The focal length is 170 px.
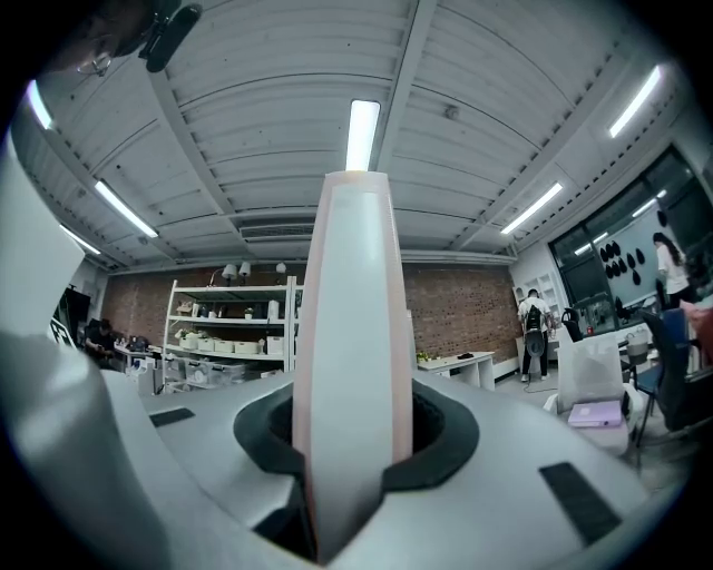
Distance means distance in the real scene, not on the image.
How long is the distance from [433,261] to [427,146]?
218.4cm

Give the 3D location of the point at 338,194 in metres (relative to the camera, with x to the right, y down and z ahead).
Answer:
(-0.012, -0.052, 0.092)

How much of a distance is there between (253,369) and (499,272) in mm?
5345

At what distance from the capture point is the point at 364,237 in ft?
0.266

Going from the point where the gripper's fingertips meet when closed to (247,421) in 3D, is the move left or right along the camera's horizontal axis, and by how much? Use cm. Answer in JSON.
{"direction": "left", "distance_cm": 3.6}

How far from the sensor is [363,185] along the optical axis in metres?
0.095

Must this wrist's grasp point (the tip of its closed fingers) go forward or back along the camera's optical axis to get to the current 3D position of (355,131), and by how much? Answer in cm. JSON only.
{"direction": "forward", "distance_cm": 89.5}

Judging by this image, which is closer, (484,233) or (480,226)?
(480,226)

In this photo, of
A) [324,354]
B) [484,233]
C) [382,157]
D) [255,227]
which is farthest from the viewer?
[484,233]

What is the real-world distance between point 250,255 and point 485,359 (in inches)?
173.22

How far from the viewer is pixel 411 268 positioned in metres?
3.234

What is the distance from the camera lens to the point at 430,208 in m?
2.400

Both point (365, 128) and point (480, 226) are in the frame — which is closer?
point (365, 128)

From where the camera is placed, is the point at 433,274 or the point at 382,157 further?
the point at 433,274

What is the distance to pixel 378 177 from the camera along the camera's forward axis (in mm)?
97

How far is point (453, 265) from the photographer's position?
11.087 ft

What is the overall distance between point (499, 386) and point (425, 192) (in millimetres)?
3699

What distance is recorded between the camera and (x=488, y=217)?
2317mm

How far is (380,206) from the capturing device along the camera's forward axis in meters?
0.089

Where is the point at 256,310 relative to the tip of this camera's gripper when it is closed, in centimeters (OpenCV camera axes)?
(-133.3, 31.3, 191.4)

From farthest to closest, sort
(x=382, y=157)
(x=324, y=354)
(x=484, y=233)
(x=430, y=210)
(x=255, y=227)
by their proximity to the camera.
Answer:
(x=484, y=233) → (x=430, y=210) → (x=255, y=227) → (x=382, y=157) → (x=324, y=354)

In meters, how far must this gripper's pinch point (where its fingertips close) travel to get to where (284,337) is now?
2.130

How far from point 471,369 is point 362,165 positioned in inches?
122.12

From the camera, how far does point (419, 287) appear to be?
3.111m

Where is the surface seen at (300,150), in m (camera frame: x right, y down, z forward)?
(-0.607, -1.385, 1.453)

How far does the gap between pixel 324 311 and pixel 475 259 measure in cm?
414.6

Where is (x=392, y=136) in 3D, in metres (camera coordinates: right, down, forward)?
(0.297, -1.256, 1.162)
